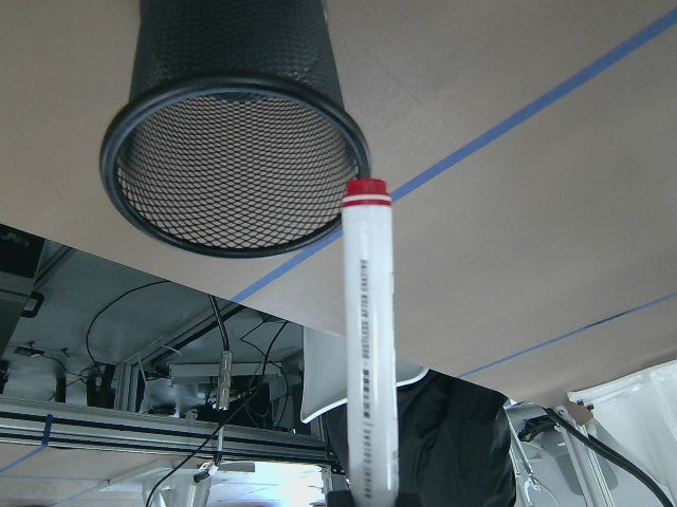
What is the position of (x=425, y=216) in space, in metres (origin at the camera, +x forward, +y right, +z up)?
(0.375, 0.067, 0.030)

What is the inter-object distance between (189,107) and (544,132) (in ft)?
0.72

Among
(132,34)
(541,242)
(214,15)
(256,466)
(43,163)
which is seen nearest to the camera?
(214,15)

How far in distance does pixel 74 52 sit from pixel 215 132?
0.08 metres

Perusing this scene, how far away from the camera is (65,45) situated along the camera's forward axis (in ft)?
0.75

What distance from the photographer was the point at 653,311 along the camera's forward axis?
59.6cm

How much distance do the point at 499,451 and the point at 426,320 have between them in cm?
56.6

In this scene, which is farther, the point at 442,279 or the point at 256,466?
the point at 256,466

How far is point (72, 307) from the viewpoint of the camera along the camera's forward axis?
1.81 metres

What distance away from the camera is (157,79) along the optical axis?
158 mm

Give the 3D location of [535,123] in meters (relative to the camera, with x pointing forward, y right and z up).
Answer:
(0.307, 0.124, 0.083)

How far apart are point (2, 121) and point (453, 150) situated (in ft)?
0.85

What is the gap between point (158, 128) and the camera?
202 millimetres

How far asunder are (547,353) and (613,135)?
423 millimetres

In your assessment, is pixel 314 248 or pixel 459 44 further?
pixel 314 248

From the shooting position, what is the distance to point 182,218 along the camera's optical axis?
0.20m

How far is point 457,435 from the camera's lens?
3.108 ft

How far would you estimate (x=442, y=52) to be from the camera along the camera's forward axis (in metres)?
0.26

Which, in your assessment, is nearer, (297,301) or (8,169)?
(8,169)

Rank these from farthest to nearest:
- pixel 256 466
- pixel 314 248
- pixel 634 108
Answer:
pixel 256 466 > pixel 314 248 > pixel 634 108

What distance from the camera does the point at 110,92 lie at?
25.2cm

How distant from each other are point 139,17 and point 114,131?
0.338 ft

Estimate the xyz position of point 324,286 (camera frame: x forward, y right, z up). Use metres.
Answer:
(0.445, -0.013, -0.028)
